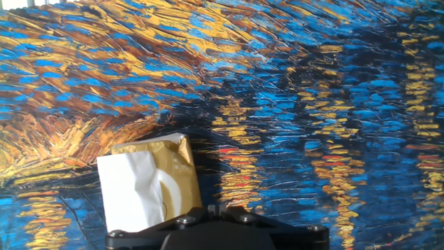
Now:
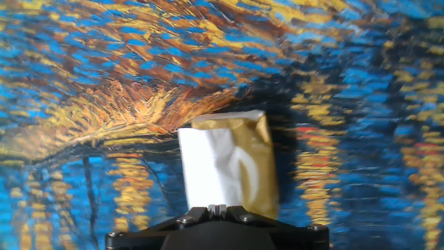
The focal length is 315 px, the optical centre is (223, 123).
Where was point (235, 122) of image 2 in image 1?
[156, 145]
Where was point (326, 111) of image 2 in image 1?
[244, 132]
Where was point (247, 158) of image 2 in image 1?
[169, 180]
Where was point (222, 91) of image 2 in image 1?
[143, 118]
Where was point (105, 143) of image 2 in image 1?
[16, 182]
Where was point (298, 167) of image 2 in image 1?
[223, 188]
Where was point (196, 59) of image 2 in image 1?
[115, 88]
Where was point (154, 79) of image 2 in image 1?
[71, 110]
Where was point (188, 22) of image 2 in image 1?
[106, 54]
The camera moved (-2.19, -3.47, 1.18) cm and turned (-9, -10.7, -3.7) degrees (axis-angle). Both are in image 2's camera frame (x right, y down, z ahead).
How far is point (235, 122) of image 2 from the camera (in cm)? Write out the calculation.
In image 1: (156, 145)
Lens distortion: small
Corrected for the turn = (156, 145) rotated by (9, 10.7, 3.7) degrees = (216, 93)
Disparity in y = 93 - 122 = -29 px
Pixels from centre = 93 - 123 = -30 px
Depth = (focal length * move down - pixels from centre * move ahead) / disparity = (315 * (-3.47) - (-30) * 1.18) / (-29) = (-1093.05 - (-35.4)) / (-29) = -1057.65 / (-29) = 36.5 cm
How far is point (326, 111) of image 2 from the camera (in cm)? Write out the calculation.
In image 1: (244, 132)
Lens distortion: small
Corrected for the turn = (244, 132) rotated by (9, 10.7, 3.7) degrees = (306, 85)
Disparity in y = 85 - 111 = -26 px
Pixels from centre = 85 - 123 = -38 px
Depth = (focal length * move down - pixels from centre * move ahead) / disparity = (315 * (-3.47) - (-38) * 1.18) / (-26) = (-1093.05 - (-44.84)) / (-26) = -1048.21 / (-26) = 40.3 cm
